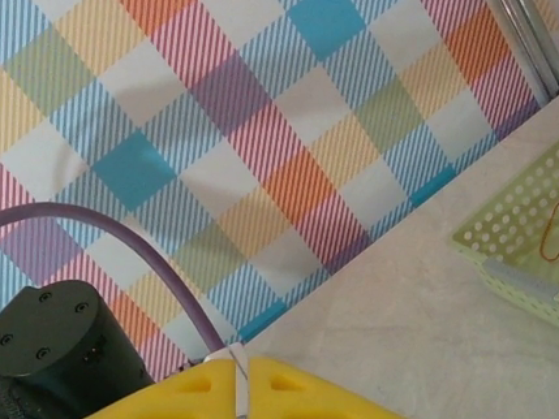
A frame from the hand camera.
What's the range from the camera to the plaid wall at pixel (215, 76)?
around 0.704 m
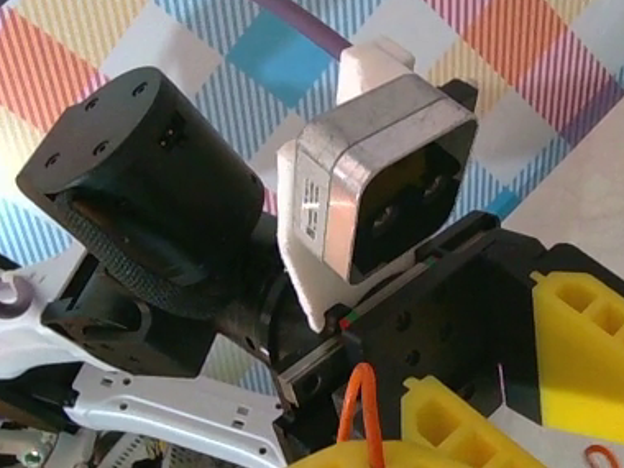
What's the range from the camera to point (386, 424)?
around 0.162 m
